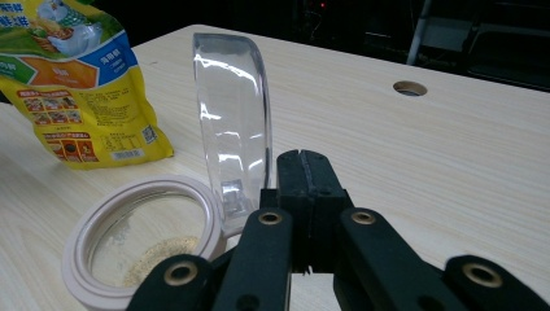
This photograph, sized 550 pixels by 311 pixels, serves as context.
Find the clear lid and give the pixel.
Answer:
(234, 130)

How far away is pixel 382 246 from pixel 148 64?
0.574 metres

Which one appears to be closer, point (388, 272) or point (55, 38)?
point (388, 272)

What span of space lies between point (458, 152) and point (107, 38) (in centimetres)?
37.4

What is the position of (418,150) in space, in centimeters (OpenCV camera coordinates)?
(16.6, -0.5, 32.4)

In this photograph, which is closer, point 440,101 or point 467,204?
point 467,204

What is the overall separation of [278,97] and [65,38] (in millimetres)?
265

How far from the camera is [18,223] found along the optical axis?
0.267m

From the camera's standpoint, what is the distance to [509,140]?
0.333 metres

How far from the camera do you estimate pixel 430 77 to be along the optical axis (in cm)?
45.9

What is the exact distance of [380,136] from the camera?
1.133 feet

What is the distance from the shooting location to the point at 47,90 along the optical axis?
0.862 feet

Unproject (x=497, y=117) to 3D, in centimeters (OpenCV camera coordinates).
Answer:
(29.4, -5.0, 36.8)

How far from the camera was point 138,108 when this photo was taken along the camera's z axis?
279mm

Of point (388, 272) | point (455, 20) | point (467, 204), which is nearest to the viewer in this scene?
point (388, 272)

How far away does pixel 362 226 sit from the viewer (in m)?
0.070

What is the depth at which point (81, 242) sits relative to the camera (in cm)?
14.1

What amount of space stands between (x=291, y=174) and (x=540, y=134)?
40.1cm
